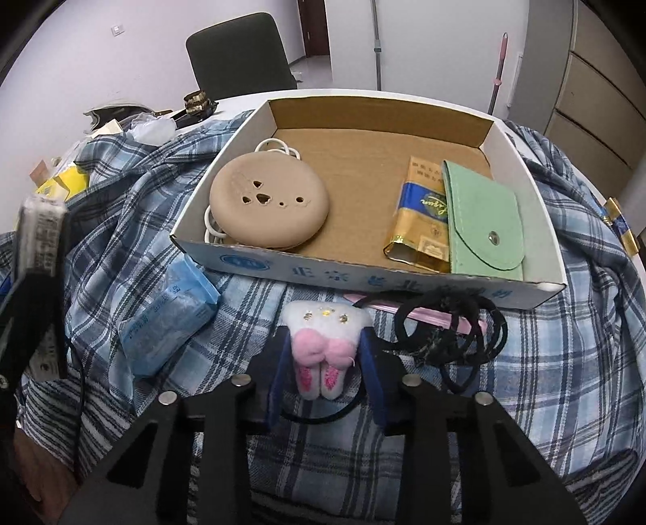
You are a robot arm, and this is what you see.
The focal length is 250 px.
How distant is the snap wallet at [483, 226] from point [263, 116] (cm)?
Best guess: 21.9 cm.
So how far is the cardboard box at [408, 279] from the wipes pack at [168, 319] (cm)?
Straight line: 13.1 cm.
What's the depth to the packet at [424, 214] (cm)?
It's about 14.5 cm away.
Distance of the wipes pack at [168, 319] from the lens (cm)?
It's about 11.9 cm away.
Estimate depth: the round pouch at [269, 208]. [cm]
15.0 cm or so.
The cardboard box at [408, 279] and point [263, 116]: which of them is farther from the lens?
I'd go with point [263, 116].
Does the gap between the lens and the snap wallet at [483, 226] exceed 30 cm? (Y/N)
N.
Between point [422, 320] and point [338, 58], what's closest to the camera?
Looks like point [422, 320].
